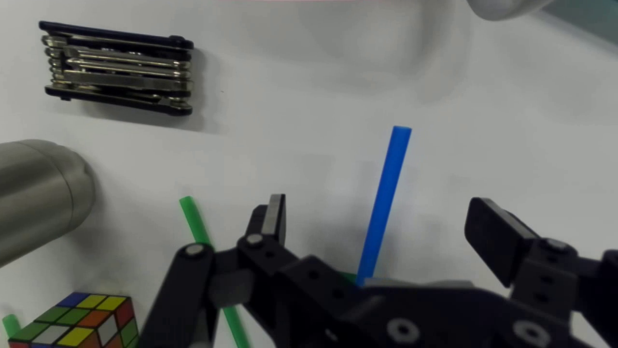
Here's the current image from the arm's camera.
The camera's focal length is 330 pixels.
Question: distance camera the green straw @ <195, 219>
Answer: 9.2 in.

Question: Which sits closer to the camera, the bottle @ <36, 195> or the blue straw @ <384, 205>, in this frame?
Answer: The blue straw.

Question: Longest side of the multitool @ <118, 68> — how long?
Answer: 3.3 in.

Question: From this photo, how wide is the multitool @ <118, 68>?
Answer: 1.6 in.

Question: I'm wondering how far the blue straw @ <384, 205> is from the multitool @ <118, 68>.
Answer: 6.4 in.

